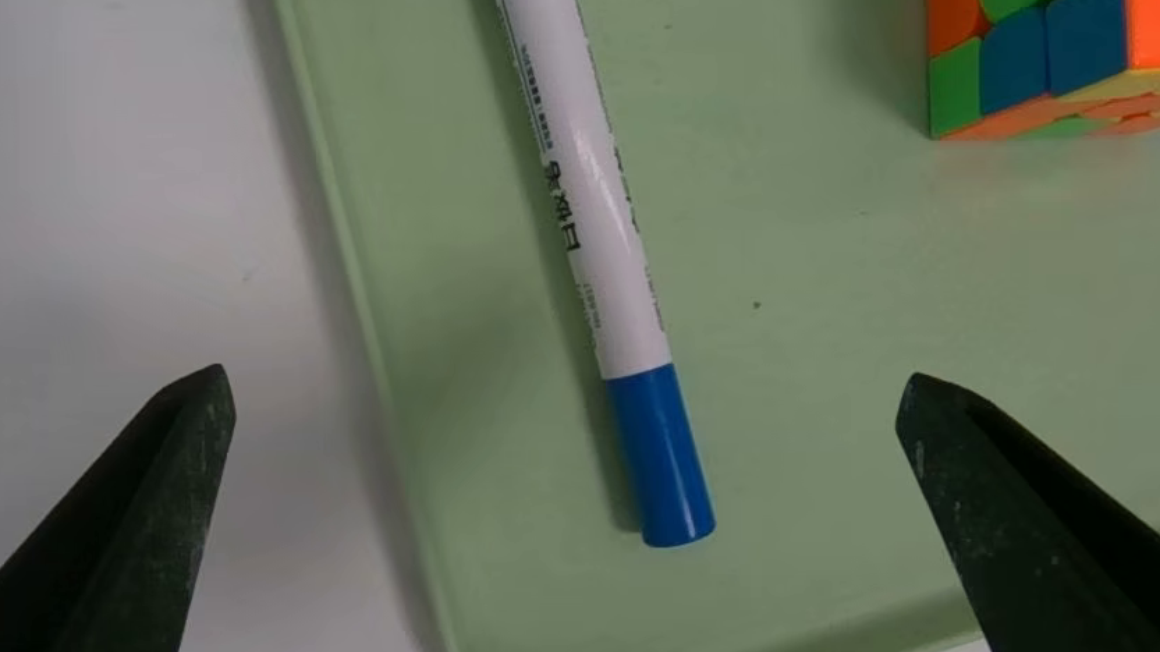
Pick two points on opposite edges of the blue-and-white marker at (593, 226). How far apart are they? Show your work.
Physical size ≈ 1.5 cm
Edge pixels: (564, 235), (633, 216)
Size in pixels = √((633 − 564)² + (235 − 216)²) = 72 px
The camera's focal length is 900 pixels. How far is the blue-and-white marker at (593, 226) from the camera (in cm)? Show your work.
Distance = focal length × physical size ÷ size in pixels = 900 × 1.5 ÷ 72 = 18.8 cm
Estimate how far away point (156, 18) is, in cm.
18.6
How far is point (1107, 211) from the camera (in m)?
0.22
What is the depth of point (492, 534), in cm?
20.2
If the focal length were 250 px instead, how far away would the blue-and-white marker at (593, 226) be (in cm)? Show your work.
Distance = focal length × physical size ÷ size in pixels = 250 × 1.5 ÷ 72 = 5.2 cm
